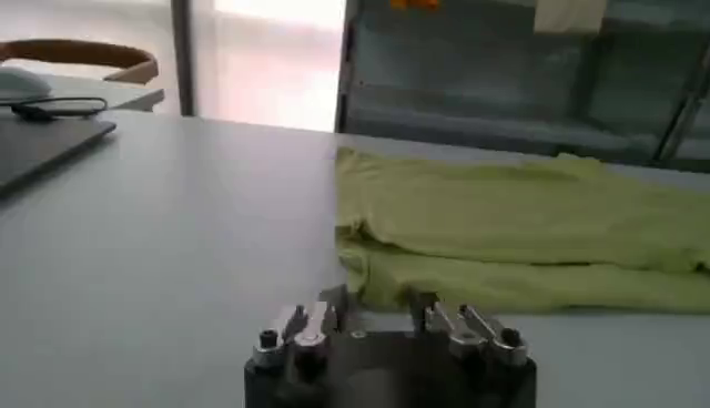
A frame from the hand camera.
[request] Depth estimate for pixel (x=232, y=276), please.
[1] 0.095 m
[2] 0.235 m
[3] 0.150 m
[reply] [2] 0.235 m
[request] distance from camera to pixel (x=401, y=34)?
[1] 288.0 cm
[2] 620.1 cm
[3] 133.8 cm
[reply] [3] 133.8 cm
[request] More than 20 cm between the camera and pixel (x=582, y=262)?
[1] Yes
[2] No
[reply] [1] Yes
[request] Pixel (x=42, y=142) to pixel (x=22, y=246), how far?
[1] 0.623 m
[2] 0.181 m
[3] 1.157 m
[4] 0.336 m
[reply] [2] 0.181 m
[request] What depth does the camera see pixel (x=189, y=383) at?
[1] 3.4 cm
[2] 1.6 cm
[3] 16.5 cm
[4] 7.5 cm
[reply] [3] 16.5 cm
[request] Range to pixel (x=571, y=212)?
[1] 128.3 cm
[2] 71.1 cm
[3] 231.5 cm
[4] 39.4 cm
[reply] [4] 39.4 cm
